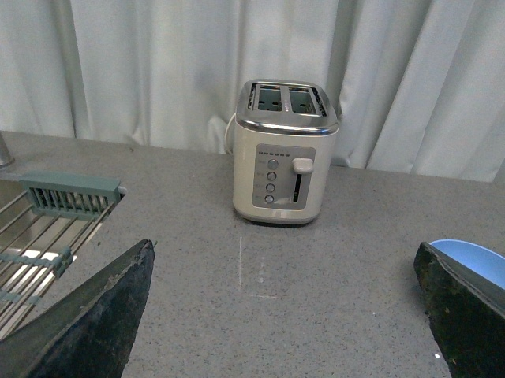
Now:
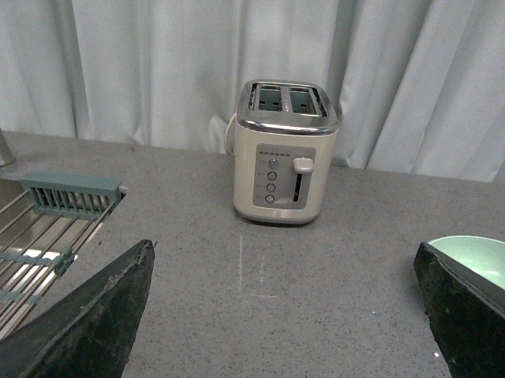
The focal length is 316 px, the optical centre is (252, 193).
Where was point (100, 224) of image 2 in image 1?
[99, 224]
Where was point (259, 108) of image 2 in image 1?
[259, 108]
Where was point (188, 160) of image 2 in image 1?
[187, 160]
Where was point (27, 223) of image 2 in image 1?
[26, 223]
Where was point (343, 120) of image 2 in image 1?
[343, 119]
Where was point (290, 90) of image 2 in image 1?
[290, 90]
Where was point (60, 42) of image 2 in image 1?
[59, 42]
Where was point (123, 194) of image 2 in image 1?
[122, 194]
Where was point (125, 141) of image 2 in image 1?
[124, 141]
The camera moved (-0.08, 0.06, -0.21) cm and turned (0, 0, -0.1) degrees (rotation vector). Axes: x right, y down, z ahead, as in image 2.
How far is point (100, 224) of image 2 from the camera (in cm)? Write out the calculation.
In image 1: (99, 224)
Lens distortion: small
With the camera's turn undone = (99, 224) rotated by (0, 0, 0.1) degrees = (99, 224)
Shift in x = 99 - 100 = -1 px, too small to triangulate
Depth ≈ 58.9 cm
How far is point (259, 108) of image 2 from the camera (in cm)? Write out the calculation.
In image 1: (259, 108)
Lens distortion: small
With the camera's turn undone = (259, 108) rotated by (0, 0, 0.1) degrees = (259, 108)
Shift in x = 259 - 259 = 0 px, too small to triangulate
Depth ≈ 48.7 cm
